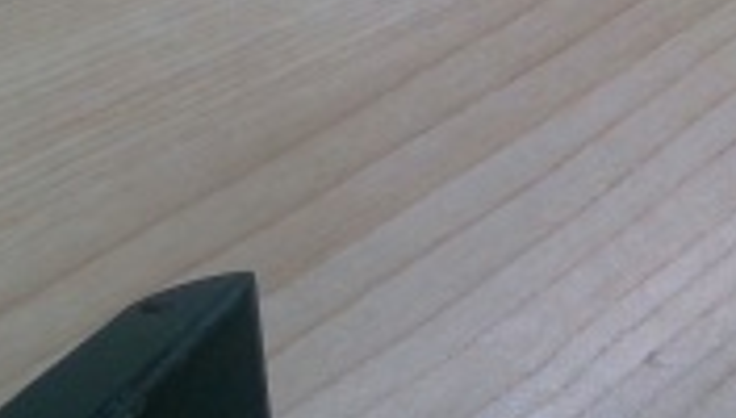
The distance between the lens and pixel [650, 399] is 0.128 m.
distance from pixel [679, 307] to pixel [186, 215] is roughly 0.079 m
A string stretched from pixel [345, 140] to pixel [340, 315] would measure 0.033 m.
